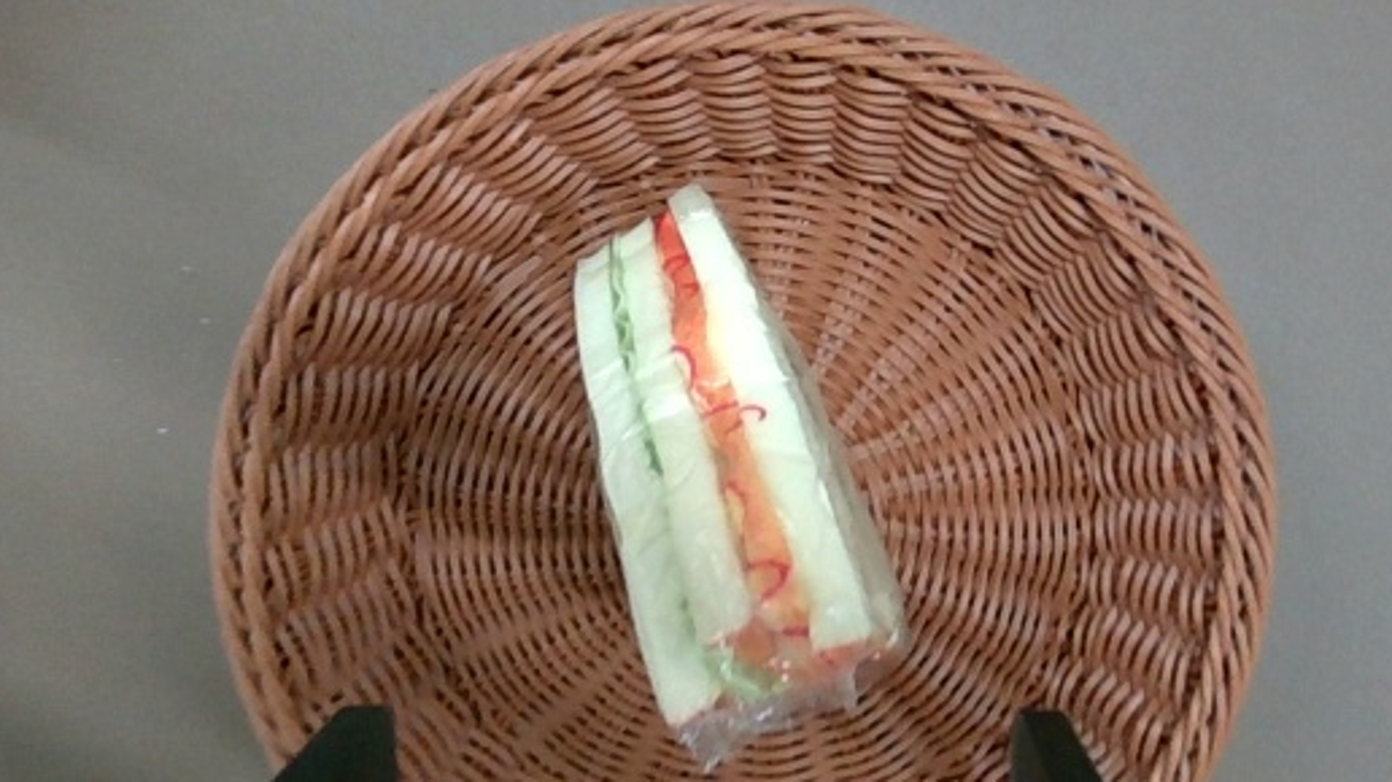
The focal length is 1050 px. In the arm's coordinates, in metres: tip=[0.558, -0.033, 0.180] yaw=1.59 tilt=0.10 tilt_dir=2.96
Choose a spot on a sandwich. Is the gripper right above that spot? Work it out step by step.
Sandwich: pixel (729, 473)
Going straight down, the gripper lands at: (723, 633)
Offset right in the image ≈ 0.001 m
Offset up in the image ≈ 0.029 m
Image right, in the arm's axes = (cos(yaw), sin(yaw)) = (cos(1.59), sin(1.59)) = (-0.019, 1.000)
Image up, in the arm's axes = (-sin(yaw), cos(yaw)) = (-1.000, -0.019)
Move = offset right × image right + offset up × image up = 0.001 × (-0.019, 1.000) + 0.029 × (-1.000, -0.019) = (-0.029, 0.000) m
New position = tip + move = (0.558, -0.033) + (-0.029, 0.000) = (0.529, -0.033) m
Distance to move = √((-0.029)² + 0.000²) = 0.029 m
Lined up (within 0.02 m)? 0.029 ≥ 0.02, so no
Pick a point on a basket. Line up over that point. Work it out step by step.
Basket: pixel (1053, 403)
Going straight down, the gripper lands at: (723, 633)
Offset right in the image ≈ 0.099 m
Offset up in the image ≈ 0.036 m
Image right, in the arm's axes = (cos(yaw), sin(yaw)) = (cos(1.59), sin(1.59)) = (-0.019, 1.000)
Image up, in the arm's axes = (-sin(yaw), cos(yaw)) = (-1.000, -0.019)
Move = offset right × image right + offset up × image up = 0.099 × (-0.019, 1.000) + 0.036 × (-1.000, -0.019) = (-0.038, 0.098) m
New position = tip + move = (0.558, -0.033) + (-0.038, 0.098) = (0.520, 0.065) m
Distance to move = √((-0.038)² + 0.098²) = 0.105 m
Already lined up (within 0.02 m)? 0.105 ≥ 0.02, so no
